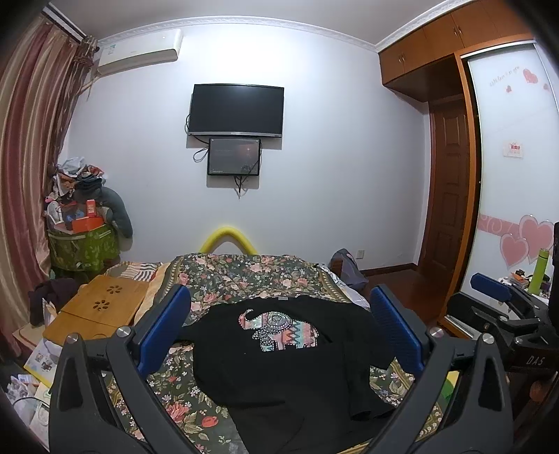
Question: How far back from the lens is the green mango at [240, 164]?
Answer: green mango not found

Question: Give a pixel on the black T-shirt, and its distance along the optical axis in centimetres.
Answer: [280, 370], 34.4 centimetres

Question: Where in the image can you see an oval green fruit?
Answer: no oval green fruit in view

